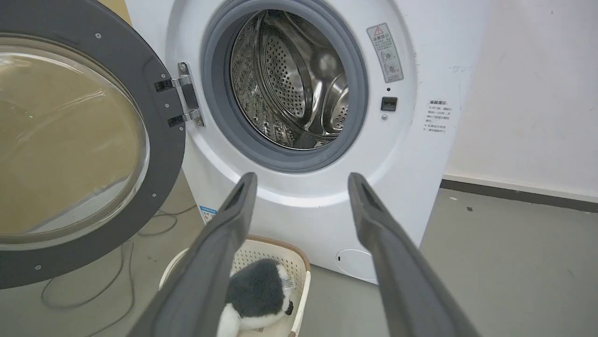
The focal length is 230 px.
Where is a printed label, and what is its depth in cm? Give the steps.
Position in the image: (379, 32)
Endpoints: (376, 25), (396, 80)
Span in pixels = √((396 − 376)² + (80 − 25)²) = 59 px
True span ≈ 8.3 cm
Distance from the camera = focal length × true span / span in pixels = 230 × 8.3 / 59 = 32.4 cm
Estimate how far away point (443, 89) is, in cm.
31.1
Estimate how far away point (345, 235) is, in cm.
53.6
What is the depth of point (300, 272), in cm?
52.5
